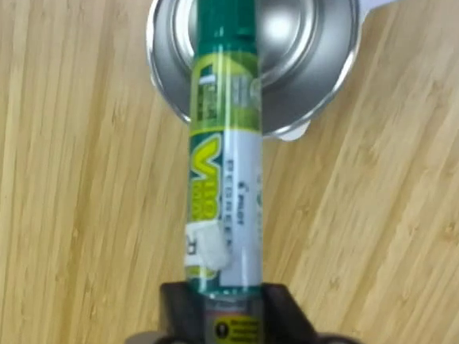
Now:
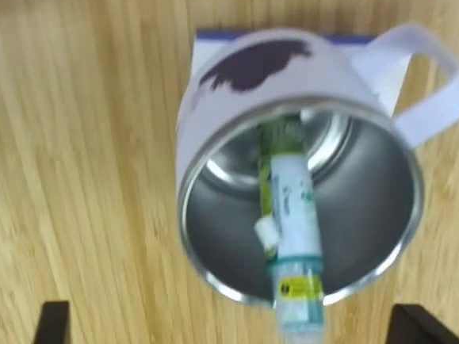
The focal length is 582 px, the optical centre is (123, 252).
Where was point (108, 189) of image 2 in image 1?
[85, 57]
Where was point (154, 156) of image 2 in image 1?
[136, 37]
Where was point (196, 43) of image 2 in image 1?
out of view
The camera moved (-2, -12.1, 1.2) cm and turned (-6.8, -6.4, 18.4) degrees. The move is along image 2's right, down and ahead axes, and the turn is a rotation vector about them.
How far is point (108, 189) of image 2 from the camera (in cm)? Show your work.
Same point in image 1: (85, 57)
Lens distortion: small
Without the rotation = (85, 57) rotated by (6.8, 6.4, -18.4) degrees = (75, -8)
Shift in y = -8 − 189 = -197 px
Pixels from centre = -8 − 252 = -260 px
Depth = (focal length × move down − pixels from centre × move ahead) / shift = (582 × (-12.1) − (-260) × 1.2) / (-197) = (-7042.2 − (-312)) / (-197) = -6730.2 / (-197) = 34.2 cm
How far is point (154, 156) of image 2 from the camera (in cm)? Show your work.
Same point in image 1: (136, 37)
Lens distortion: small
Without the rotation = (136, 37) rotated by (6.8, 6.4, -18.4) degrees = (119, -48)
Shift in y = -48 − 156 = -204 px
Pixels from centre = -48 − 252 = -300 px
Depth = (focal length × move down − pixels from centre × move ahead) / shift = (582 × (-12.1) − (-300) × 1.2) / (-204) = (-7042.2 − (-360)) / (-204) = -6682.2 / (-204) = 32.8 cm
